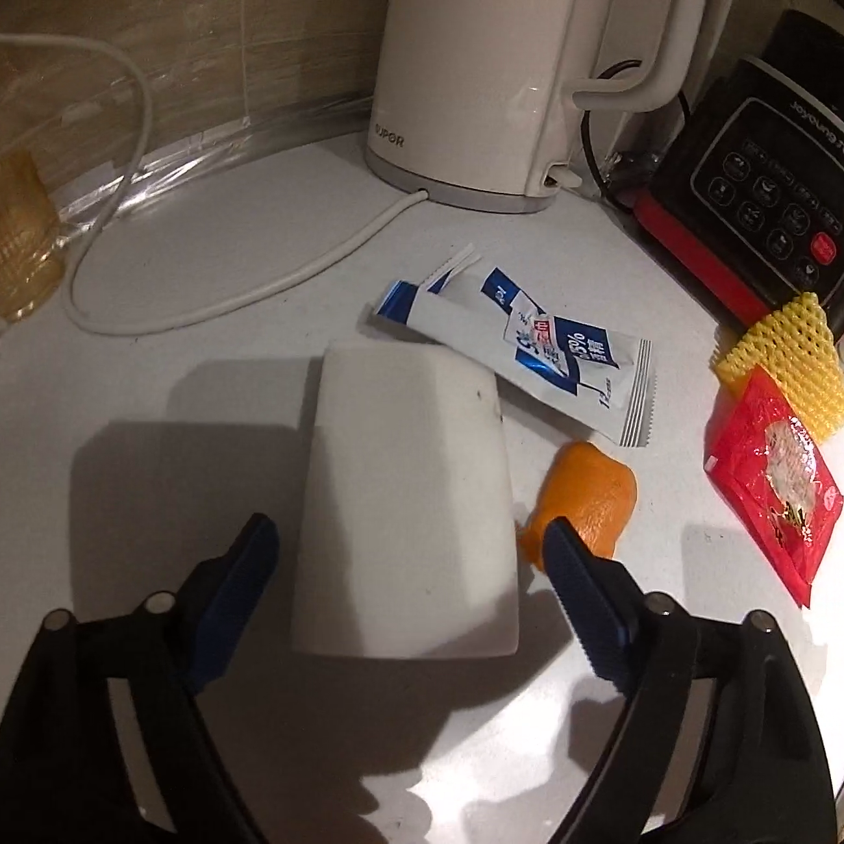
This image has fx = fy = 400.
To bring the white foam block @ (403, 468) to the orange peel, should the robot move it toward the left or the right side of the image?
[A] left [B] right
B
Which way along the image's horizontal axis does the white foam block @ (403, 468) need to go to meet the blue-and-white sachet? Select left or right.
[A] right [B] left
A
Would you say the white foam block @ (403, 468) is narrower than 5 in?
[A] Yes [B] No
A
